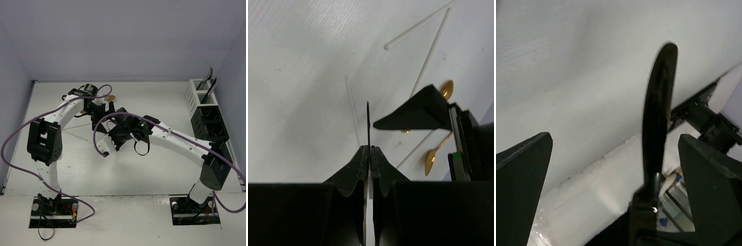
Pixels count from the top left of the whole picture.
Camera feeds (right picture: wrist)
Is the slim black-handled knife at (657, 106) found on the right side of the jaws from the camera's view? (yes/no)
yes
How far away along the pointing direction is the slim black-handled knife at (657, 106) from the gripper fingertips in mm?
roughly 23 millimetres
